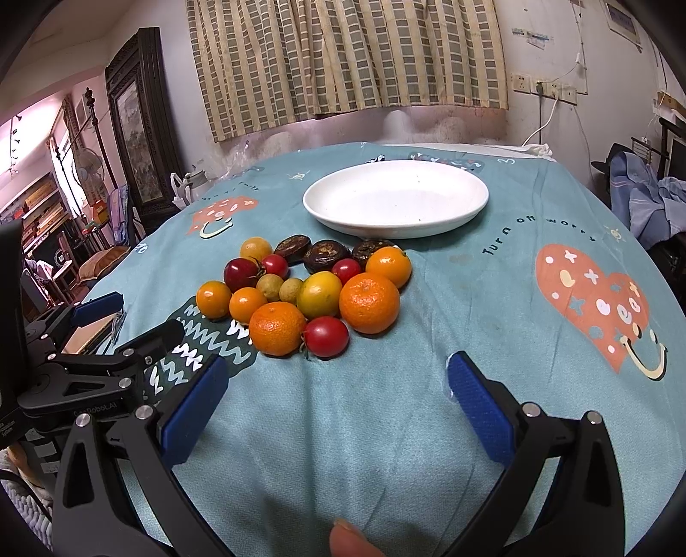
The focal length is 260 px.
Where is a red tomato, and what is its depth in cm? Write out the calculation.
Pixel: (327, 336)
Opposite edges: (306, 342), (348, 331)
Span in pixels = √((348 - 306)² + (342 - 331)²) = 43 px
True span ≈ 3.1 cm
Distance from the camera = focal length · true span / span in pixels = 260 · 3.1 / 43 = 18.7 cm
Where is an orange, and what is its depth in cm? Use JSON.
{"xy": [277, 328], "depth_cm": 18.2}
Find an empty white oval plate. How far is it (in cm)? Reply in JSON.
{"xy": [395, 197], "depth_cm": 37.6}
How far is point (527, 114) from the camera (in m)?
0.757
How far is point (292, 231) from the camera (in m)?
0.350
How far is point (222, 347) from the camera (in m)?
0.212
